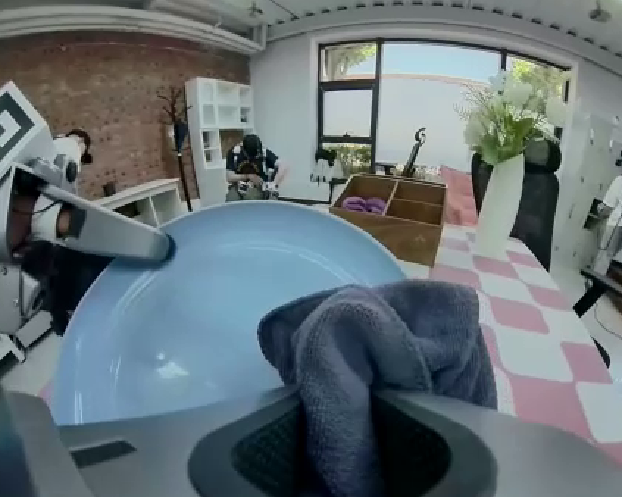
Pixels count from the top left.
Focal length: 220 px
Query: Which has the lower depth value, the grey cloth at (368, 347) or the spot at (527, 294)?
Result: The grey cloth at (368, 347)
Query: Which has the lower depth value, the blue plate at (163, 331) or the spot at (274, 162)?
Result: The blue plate at (163, 331)
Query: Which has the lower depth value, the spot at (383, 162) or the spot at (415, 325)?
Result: The spot at (415, 325)
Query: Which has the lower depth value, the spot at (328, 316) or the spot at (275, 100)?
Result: The spot at (328, 316)
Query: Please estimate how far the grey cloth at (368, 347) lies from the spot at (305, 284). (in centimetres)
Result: 8.2 cm
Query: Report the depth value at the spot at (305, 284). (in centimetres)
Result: 16.1 cm
